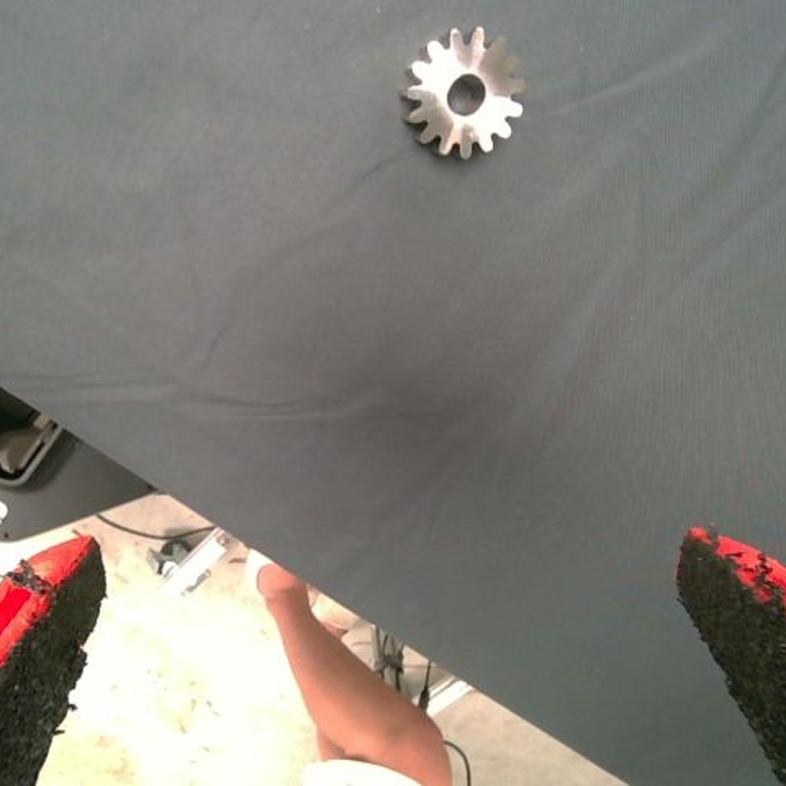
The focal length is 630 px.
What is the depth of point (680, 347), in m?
0.34
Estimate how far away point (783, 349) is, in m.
0.34
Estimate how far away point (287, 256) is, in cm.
31.0
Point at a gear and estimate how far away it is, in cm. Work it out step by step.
Position in the image: (472, 74)
Opposite edges: (411, 85), (512, 97)
Size in the image = sqrt((512 - 411)^2 + (97 - 85)^2) = 102 px
Physical size ≈ 4.3 cm
Depth = focal length * physical size / size in the image = 630 * 4.3 / 102 = 26.6 cm
